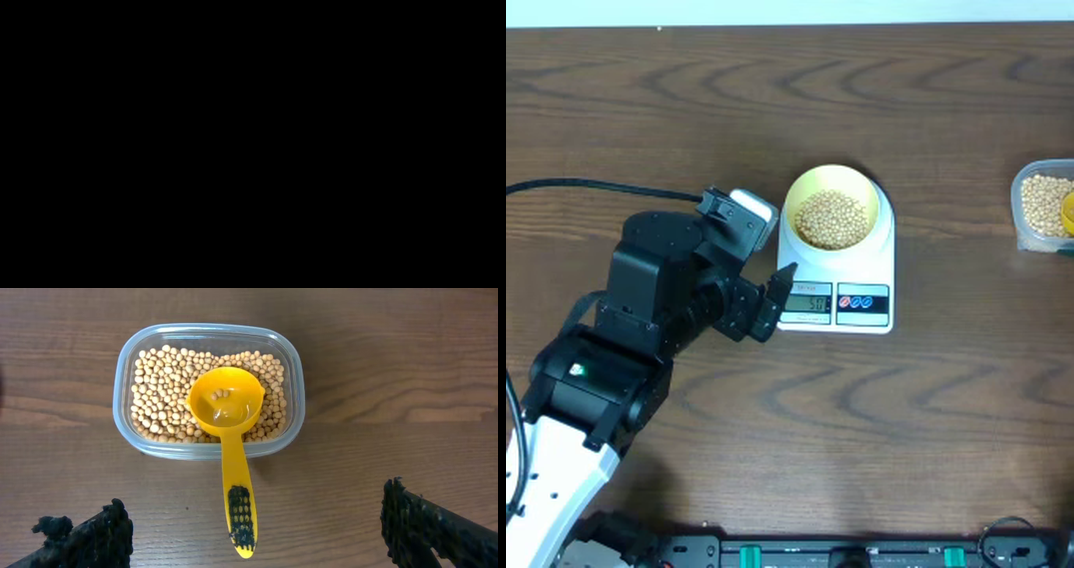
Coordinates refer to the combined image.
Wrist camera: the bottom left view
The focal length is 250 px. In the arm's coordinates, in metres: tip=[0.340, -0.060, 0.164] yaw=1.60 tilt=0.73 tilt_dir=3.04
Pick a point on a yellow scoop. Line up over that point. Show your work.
Yellow scoop: at (226, 404)
Spot straight below the gripper: (232, 512)
Gap right in the image ≈ -0.006 m
Gap up in the image ≈ 0.097 m
Image right, in the arm's axes = (cos(yaw), sin(yaw)) = (cos(1.60), sin(1.60)) = (-0.029, 1.000)
Image up, in the arm's axes = (-sin(yaw), cos(yaw)) = (-1.000, -0.029)
Move = gap right · image right + gap up · image up = -0.006 · (-0.029, 1.000) + 0.097 · (-1.000, -0.029) = (-0.097, -0.009) m
Target = tip + move = (0.340, -0.060) + (-0.097, -0.009) = (0.243, -0.069) m
Distance to move = √((-0.097)² + (-0.009)²) = 0.097 m
Lined up before moving (within 0.02 m)? 0.097 ≥ 0.02, so no
